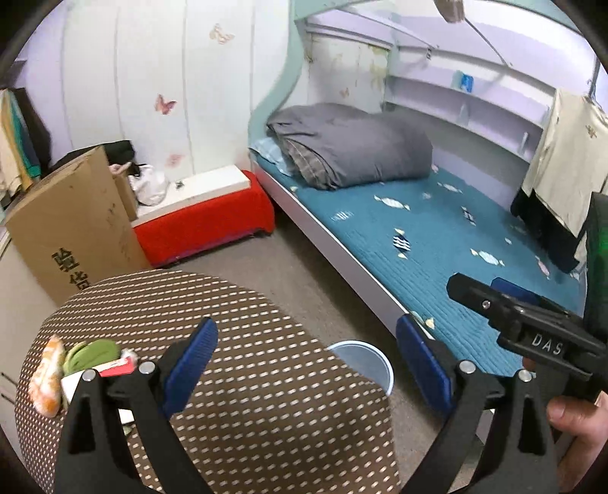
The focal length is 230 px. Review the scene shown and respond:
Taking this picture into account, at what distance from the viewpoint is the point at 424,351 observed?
7.9cm

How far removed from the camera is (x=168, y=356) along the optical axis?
0.243ft

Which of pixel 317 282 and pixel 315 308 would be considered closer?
pixel 315 308

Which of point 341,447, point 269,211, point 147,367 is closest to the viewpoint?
point 147,367

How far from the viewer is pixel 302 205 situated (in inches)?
39.47

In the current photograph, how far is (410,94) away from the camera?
1337 millimetres

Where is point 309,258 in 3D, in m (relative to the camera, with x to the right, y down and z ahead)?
(0.024, 0.027, 1.331)

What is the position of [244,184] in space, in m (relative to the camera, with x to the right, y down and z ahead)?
(-0.330, -0.375, 1.192)

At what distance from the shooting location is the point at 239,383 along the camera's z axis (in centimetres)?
19.8

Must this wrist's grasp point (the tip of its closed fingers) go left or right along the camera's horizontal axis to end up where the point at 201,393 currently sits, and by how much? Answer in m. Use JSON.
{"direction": "left", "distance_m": 0.103}

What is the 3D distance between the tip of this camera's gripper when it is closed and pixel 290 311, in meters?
0.975

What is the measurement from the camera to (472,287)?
0.118 metres

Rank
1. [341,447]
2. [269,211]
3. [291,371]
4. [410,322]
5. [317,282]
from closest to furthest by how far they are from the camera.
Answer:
[410,322] → [341,447] → [291,371] → [317,282] → [269,211]

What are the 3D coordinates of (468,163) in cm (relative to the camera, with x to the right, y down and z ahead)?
(111.5, -61.6, 122.9)

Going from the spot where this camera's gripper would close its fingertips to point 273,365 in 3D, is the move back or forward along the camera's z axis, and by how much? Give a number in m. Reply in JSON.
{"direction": "forward", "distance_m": 0.085}

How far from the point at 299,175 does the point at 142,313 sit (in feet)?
3.265

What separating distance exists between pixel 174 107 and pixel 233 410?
1.408 m

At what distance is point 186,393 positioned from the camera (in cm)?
7.0

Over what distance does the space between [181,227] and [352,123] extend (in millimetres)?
1040

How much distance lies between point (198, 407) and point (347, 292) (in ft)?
3.384

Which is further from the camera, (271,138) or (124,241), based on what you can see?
(271,138)

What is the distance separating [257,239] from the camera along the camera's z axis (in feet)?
4.712

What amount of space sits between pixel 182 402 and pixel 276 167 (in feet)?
4.177

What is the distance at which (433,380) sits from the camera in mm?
68

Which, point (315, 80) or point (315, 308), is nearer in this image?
point (315, 308)

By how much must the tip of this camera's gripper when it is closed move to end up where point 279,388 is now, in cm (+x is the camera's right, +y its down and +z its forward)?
(-2.5, 9.5, 6.7)

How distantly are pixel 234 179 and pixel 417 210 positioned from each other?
95.8 centimetres
